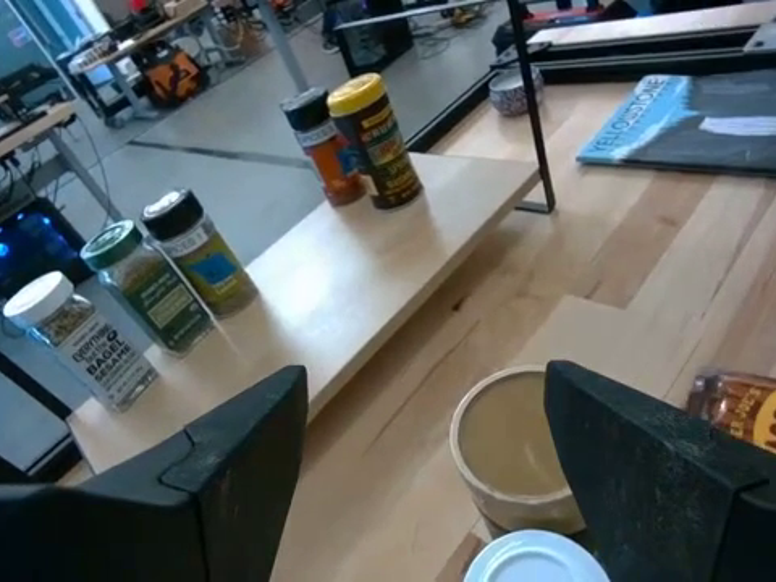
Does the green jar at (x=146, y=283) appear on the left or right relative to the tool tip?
left
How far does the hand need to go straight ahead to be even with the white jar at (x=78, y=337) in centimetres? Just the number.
24.1
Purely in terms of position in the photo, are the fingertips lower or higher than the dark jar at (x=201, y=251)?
lower
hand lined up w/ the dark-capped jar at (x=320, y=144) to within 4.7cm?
nope
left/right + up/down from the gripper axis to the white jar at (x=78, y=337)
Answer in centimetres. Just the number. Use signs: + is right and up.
(-22.0, -9.8)
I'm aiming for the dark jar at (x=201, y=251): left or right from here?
left
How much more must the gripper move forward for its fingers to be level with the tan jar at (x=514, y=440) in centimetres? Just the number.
7.1
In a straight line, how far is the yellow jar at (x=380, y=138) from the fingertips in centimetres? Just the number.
36.3
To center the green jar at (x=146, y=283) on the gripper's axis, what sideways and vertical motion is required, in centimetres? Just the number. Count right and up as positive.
(-18.2, -7.0)
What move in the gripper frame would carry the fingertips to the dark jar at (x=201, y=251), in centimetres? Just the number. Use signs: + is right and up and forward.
(-14.5, -5.1, 29.9)
